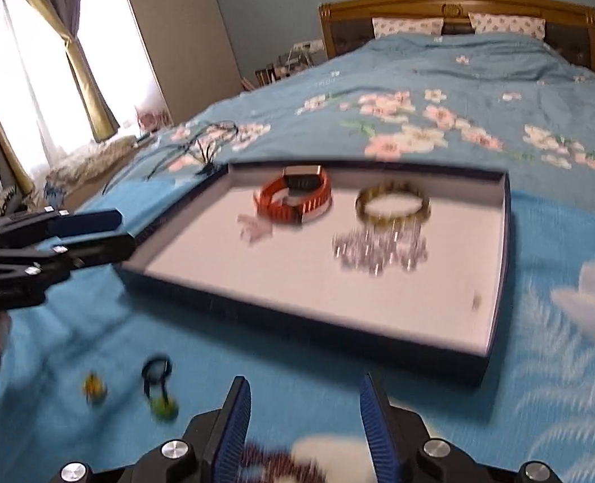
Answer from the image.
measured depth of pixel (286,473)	13 centimetres.
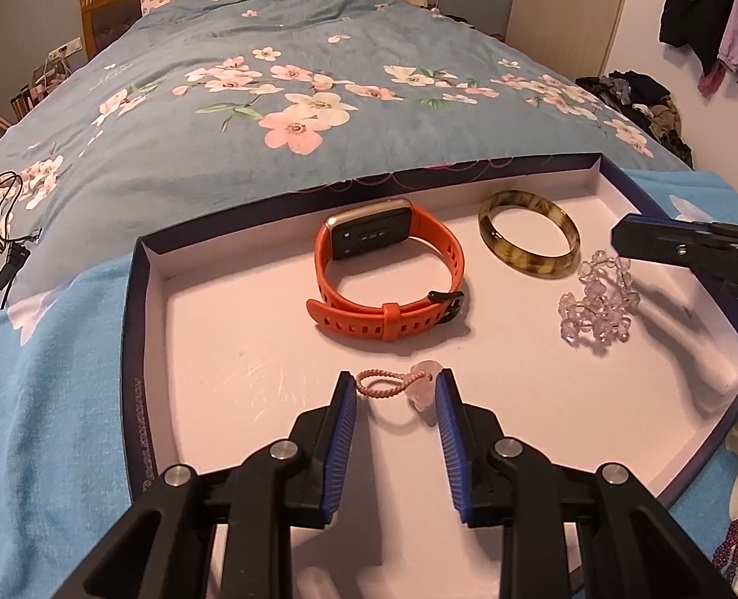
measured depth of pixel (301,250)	17 centimetres.
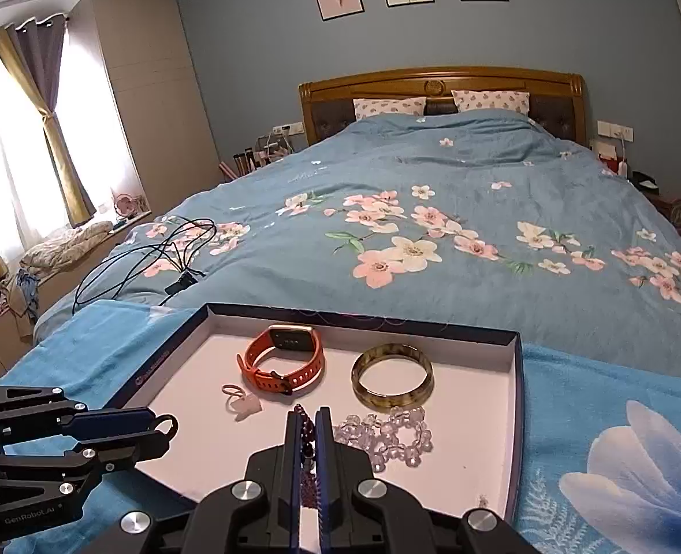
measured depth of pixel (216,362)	31 centimetres.
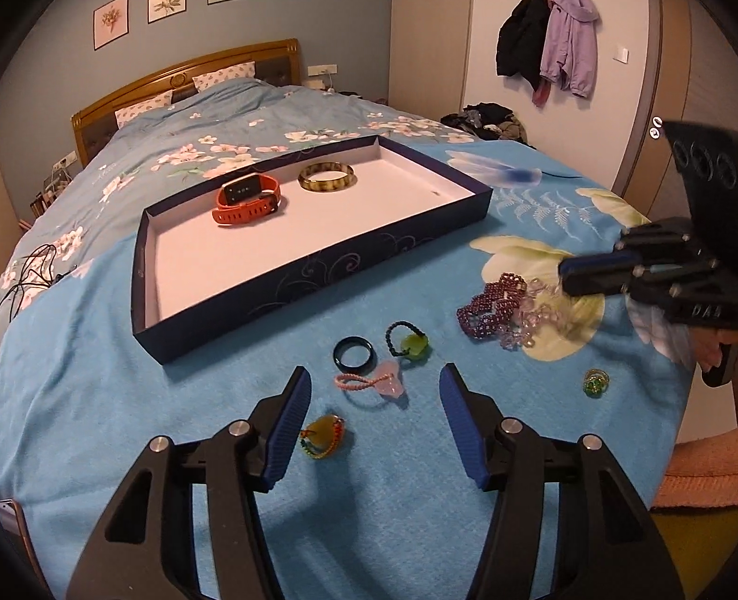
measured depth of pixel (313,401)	14 centimetres.
